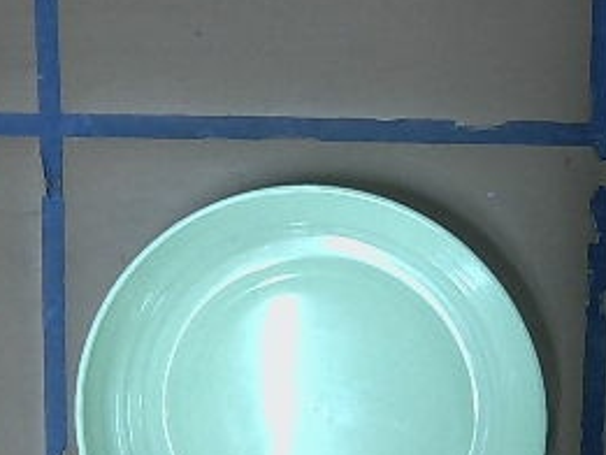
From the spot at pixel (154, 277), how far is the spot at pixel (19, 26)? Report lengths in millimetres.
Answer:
126 millimetres
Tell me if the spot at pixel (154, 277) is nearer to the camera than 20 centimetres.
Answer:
no
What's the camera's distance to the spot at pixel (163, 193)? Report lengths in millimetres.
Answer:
490 millimetres
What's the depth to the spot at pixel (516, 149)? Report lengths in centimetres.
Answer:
46.2 centimetres
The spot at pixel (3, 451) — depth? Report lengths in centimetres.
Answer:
51.3 centimetres
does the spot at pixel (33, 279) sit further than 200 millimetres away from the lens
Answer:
yes
